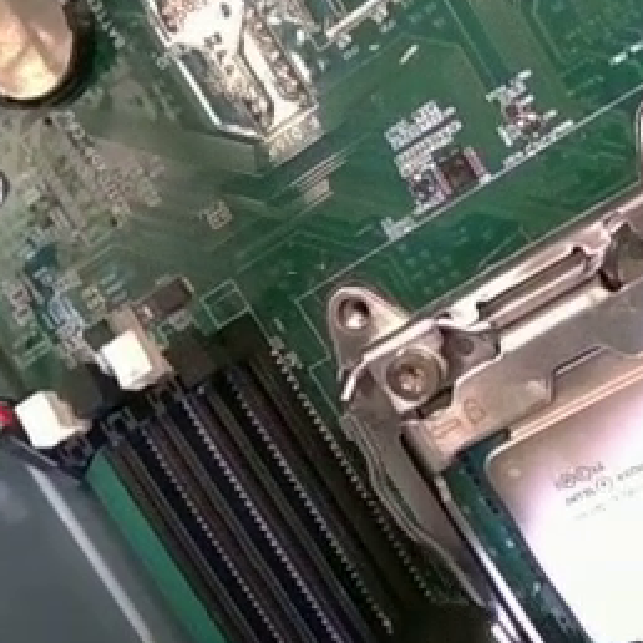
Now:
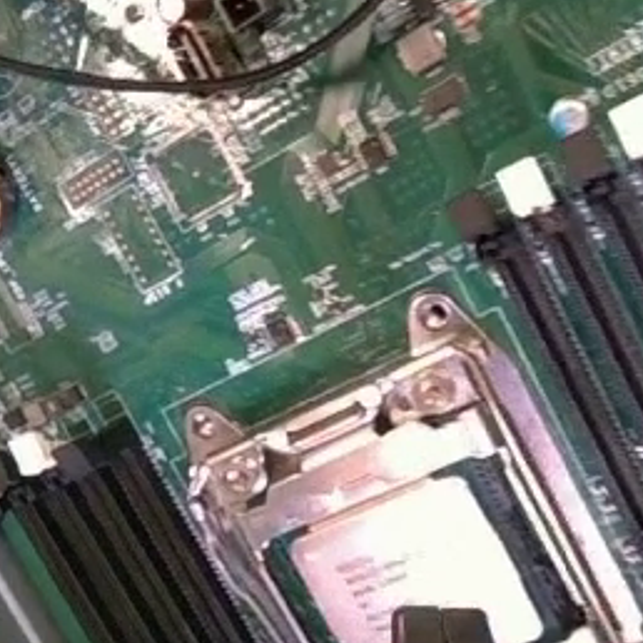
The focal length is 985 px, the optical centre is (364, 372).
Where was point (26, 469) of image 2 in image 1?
[126, 381]
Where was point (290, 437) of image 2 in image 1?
[481, 309]
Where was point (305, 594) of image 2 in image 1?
[507, 524]
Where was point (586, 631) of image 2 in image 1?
out of view
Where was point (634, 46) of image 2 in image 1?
out of view
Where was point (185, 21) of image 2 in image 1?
out of view
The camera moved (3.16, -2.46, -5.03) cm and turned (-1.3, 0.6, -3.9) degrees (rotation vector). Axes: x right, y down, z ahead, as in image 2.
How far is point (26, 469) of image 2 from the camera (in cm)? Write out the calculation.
Match in image 1: (126, 381)
Lens distortion: small
Without the rotation = (126, 381) rotated by (1.3, -0.6, 3.9) degrees = (116, 342)
Disparity in y = 342 − 469 = -127 px
Pixels from centre = 342 − 372 = -30 px
Depth = (focal length × move down − pixels from centre × move ahead) / disparity = (985 × (-2.46) − (-30) × (-5.03)) / (-127) = (-2423.1 − 150.9) / (-127) = -2574 / (-127) = 20.3 cm
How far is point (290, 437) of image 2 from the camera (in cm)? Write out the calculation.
Match in image 1: (481, 309)
Lens distortion: small
Without the rotation = (481, 309) rotated by (1.3, -0.6, 3.9) degrees = (476, 294)
Disparity in x = 476 − 290 = 186 px
Pixels from centre = 476 − 364 = 112 px
Depth = (focal length × move right − pixels from centre × move ahead) / disparity = (985 × 3.16 − 112 × (-5.03)) / 186 = (3112.6 − (-563.36)) / 186 = 3675.96 / 186 = 19.8 cm
